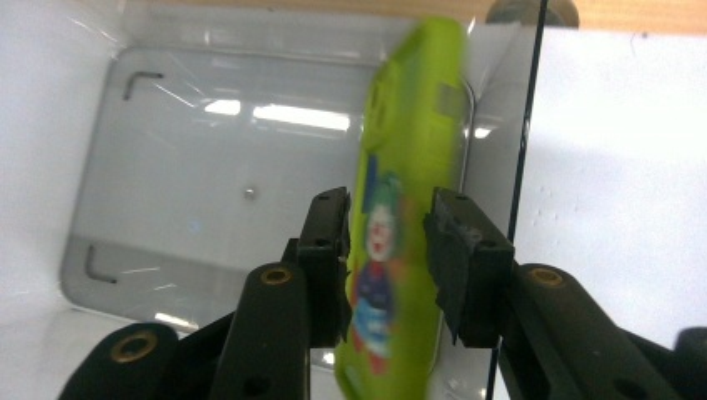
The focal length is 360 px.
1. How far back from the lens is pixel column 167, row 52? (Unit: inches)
9 inches
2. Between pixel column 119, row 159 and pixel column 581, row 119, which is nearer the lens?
pixel column 581, row 119
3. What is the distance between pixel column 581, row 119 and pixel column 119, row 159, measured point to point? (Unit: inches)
10 inches
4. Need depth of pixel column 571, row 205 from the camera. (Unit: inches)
7 inches
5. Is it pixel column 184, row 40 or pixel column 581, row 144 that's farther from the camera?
pixel column 184, row 40
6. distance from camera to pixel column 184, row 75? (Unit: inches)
9 inches
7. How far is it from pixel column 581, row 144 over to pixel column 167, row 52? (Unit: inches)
9 inches
